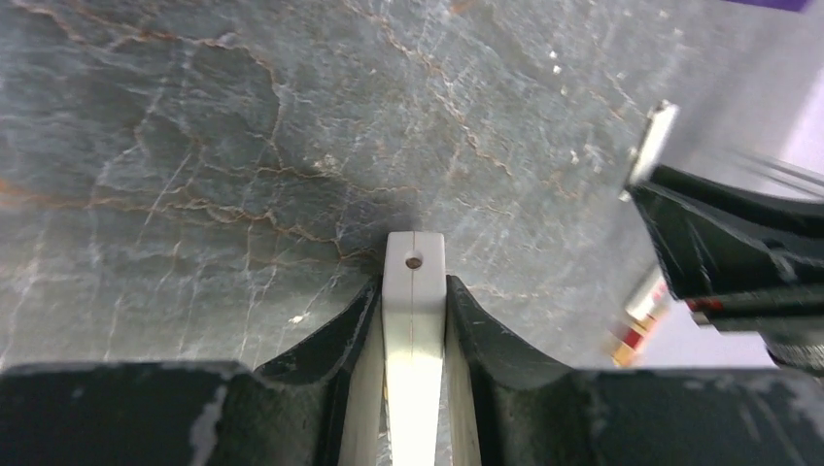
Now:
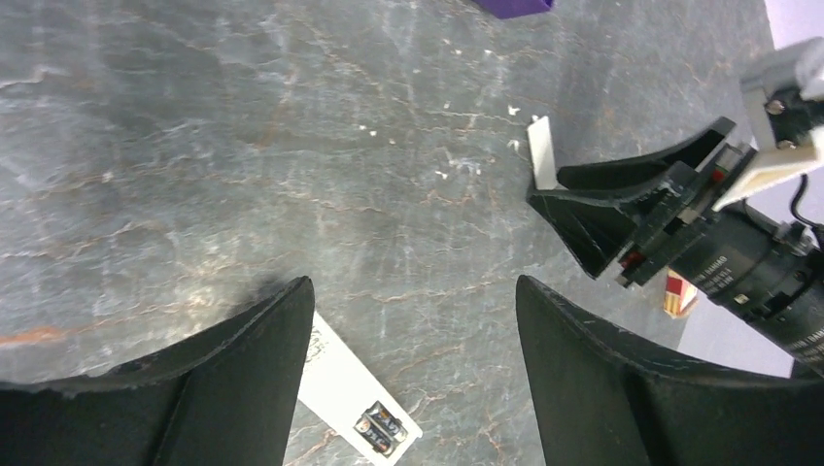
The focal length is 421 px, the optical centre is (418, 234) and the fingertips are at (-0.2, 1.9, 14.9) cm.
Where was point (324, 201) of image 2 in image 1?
[471, 134]
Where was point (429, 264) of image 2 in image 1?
[510, 258]
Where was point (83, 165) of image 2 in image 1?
out of view
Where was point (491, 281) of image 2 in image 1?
[539, 294]
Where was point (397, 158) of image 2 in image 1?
[555, 116]
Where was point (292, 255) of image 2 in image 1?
[406, 193]
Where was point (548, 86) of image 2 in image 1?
[684, 104]
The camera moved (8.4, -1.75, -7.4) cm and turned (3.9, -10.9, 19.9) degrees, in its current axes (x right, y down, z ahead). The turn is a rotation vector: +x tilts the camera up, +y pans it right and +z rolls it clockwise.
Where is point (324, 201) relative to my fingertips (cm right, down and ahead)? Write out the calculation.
In image 1: (471, 134)
Lens distortion: small
Without the rotation = (471, 134) rotated by (-3.9, 10.9, -19.9) degrees = (518, 134)
Parallax in x = 518 − 324 = 194 px
Pixels from centre = 518 − 418 = 100 px
Depth = (focal length × move right − pixels from centre × move ahead) ÷ parallax = (421 × 8.4 − 100 × (-7.4)) ÷ 194 = (3536.4 − (-740)) ÷ 194 = 4276.4 ÷ 194 = 22.0 cm
Right of the camera = (x − centre x) × depth ÷ focal length = (324 − 418) × 22.0 ÷ 421 = -4.9 cm
Down from the camera = (y − centre y) × depth ÷ focal length = (201 − 234) × 22.0 ÷ 421 = -1.7 cm
Offset = (right, down, depth) − fingertips = (-4.9, -1.7, 22.0) − (-0.2, 1.9, 14.9) = (-4.7, -3.6, 7.1) cm
Would closing now pinch that exact spot? no
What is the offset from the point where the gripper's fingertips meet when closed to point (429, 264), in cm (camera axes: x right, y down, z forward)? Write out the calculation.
In image 1: (510, 258)
Lens distortion: small
Without the rotation = (510, 258) rotated by (-3.9, 10.9, -19.9) degrees = (606, 239)
Parallax in x = 606 − 429 = 177 px
Pixels from centre = 606 − 418 = 188 px
Depth = (focal length × move right − pixels from centre × move ahead) ÷ parallax = (421 × 8.4 − 188 × (-7.4)) ÷ 177 = (3536.4 − (-1391.2)) ÷ 177 = 4927.6 ÷ 177 = 27.8 cm
Right of the camera = (x − centre x) × depth ÷ focal length = (429 − 418) × 27.8 ÷ 421 = 0.7 cm
Down from the camera = (y − centre y) × depth ÷ focal length = (264 − 234) × 27.8 ÷ 421 = 2.0 cm
Offset = (right, down, depth) − fingertips = (0.7, 2.0, 27.8) − (-0.2, 1.9, 14.9) = (0.9, 0.1, 12.9) cm
Would closing now pinch that exact spot? no
